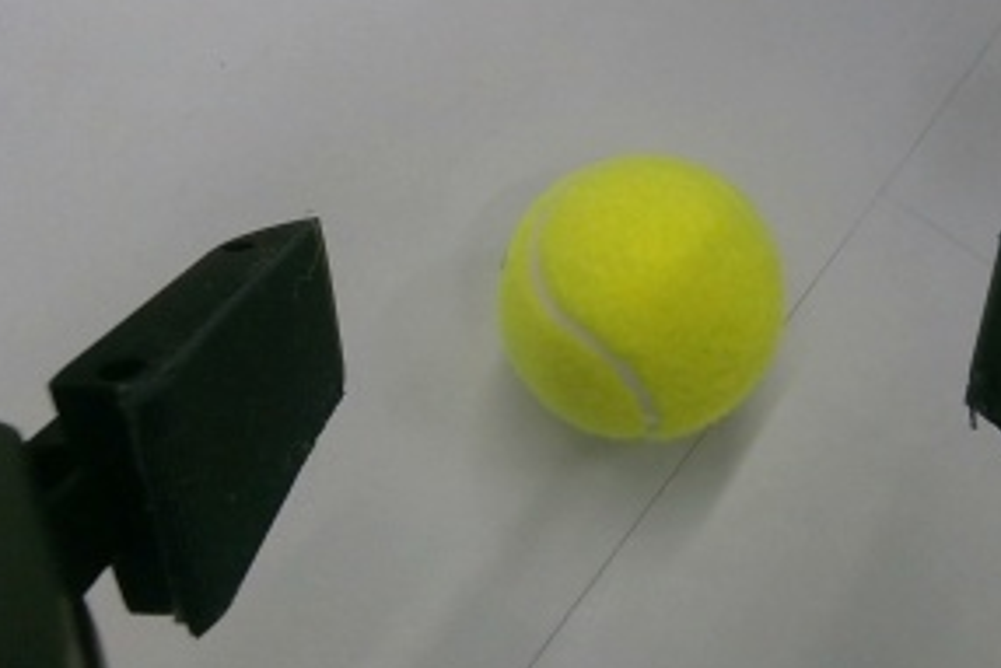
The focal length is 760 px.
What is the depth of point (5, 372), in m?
0.18
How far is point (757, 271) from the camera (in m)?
0.16
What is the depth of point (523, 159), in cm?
23.7
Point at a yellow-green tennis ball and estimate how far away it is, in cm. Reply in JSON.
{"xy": [642, 278], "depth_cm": 15.0}
